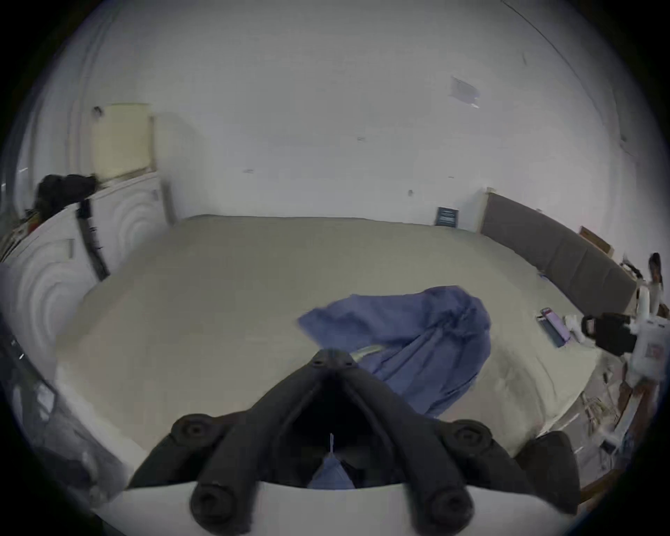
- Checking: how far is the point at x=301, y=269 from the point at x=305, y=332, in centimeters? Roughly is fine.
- about 24 cm
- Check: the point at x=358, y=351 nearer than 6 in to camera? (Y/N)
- N
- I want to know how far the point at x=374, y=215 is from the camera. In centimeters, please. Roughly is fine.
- about 117 cm
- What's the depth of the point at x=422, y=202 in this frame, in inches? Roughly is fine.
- about 45 in
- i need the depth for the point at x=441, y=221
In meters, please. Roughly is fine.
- about 1.21 m
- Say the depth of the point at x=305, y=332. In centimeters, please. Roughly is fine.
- about 38 cm
